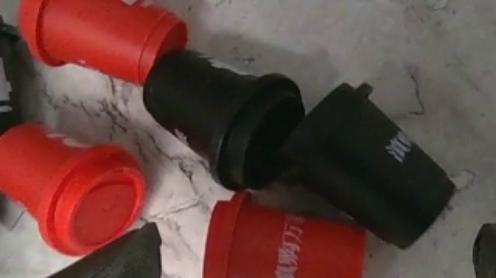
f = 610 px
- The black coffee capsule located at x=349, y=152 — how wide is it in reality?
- In reality, the black coffee capsule located at x=349, y=152 is 2.7 cm wide.
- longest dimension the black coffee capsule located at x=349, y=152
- The longest visible dimension of the black coffee capsule located at x=349, y=152 is 4.3 cm.
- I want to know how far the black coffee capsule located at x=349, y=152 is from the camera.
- From the lens, the black coffee capsule located at x=349, y=152 is about 16.0 cm away.
